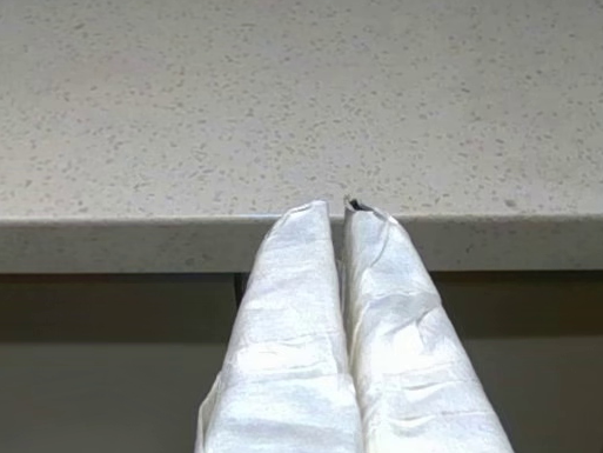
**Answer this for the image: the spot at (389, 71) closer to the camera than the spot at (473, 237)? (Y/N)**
N.

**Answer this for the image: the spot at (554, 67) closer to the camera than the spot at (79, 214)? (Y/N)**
N.

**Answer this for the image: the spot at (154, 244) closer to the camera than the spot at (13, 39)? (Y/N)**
Y.

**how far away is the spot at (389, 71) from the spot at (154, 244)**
Around 139 mm.

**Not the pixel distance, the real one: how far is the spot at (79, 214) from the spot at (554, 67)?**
Around 223 mm.

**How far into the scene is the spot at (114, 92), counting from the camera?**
Around 358 mm.

